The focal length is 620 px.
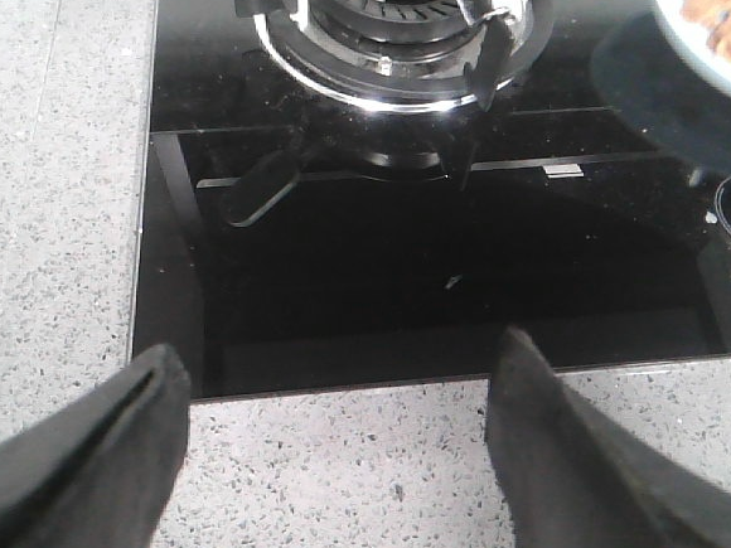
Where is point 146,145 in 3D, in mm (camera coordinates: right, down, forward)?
(-115, -68, 324)

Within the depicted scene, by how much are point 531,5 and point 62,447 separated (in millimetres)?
383

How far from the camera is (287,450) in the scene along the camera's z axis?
9.98 inches

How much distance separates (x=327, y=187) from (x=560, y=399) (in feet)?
0.771

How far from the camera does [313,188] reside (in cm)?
31.4

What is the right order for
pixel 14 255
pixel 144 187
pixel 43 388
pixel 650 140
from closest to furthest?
pixel 43 388
pixel 14 255
pixel 144 187
pixel 650 140

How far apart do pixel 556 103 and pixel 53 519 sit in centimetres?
34.1

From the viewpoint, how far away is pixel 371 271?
292mm

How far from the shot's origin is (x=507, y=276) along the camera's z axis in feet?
0.969

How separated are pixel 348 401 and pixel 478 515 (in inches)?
2.66

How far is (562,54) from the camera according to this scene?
37.3cm

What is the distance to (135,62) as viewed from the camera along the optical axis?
35.5cm

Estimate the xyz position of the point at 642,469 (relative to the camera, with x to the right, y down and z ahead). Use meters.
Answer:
(0.033, 0.024, 0.077)

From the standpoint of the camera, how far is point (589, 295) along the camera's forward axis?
0.293 metres

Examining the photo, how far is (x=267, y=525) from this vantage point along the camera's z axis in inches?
9.44

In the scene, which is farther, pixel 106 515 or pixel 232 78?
pixel 232 78

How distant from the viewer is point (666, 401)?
0.900 feet

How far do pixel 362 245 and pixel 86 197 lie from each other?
0.140 metres

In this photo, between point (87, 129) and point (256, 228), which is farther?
point (87, 129)

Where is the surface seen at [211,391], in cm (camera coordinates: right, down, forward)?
(-6.5, 4.9, 26.1)

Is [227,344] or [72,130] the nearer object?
[227,344]

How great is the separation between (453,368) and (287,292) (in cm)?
8.2

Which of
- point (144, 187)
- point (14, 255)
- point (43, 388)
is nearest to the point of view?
point (43, 388)
